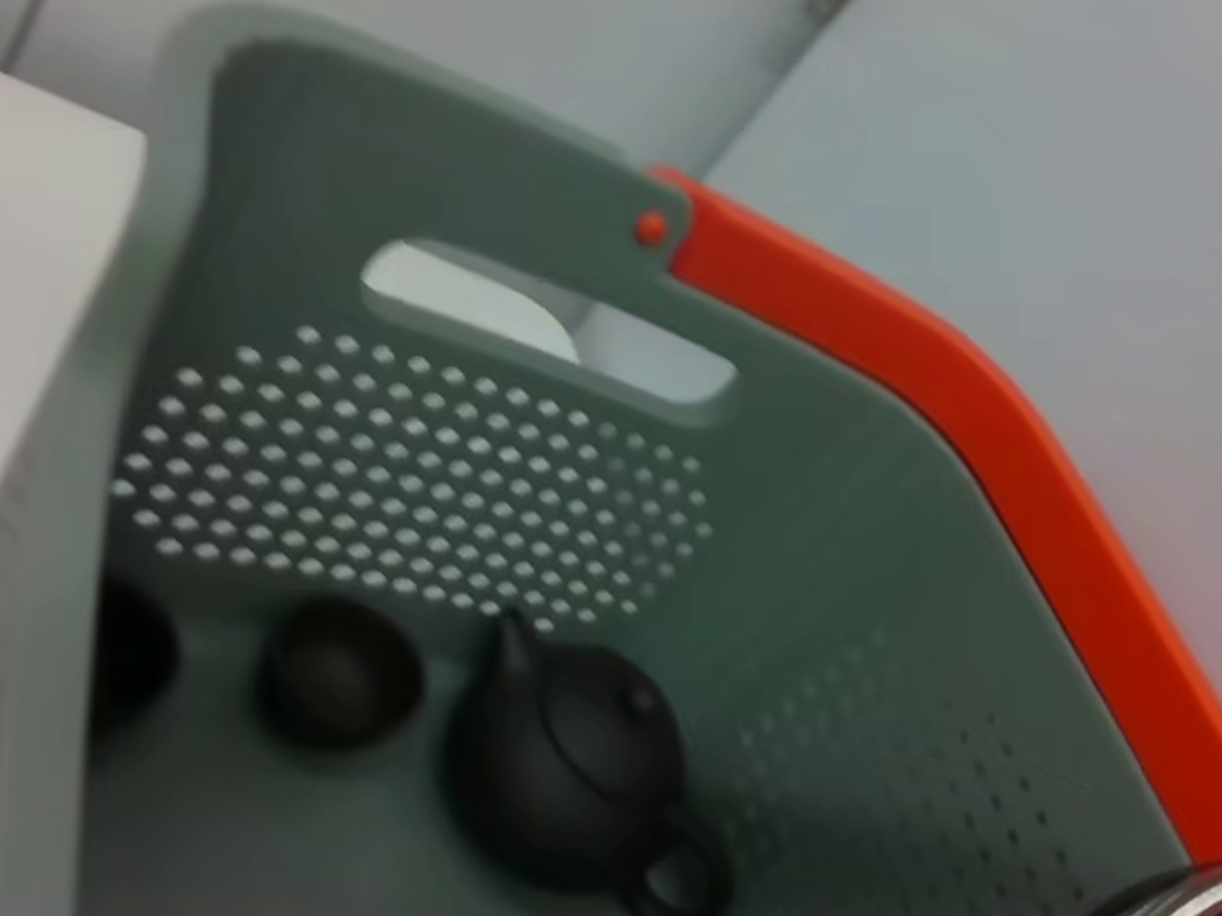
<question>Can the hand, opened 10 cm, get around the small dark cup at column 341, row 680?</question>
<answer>Yep</answer>
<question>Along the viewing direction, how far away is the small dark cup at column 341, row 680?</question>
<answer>37 cm</answer>
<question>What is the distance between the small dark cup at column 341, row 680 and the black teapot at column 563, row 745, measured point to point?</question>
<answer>6 cm</answer>
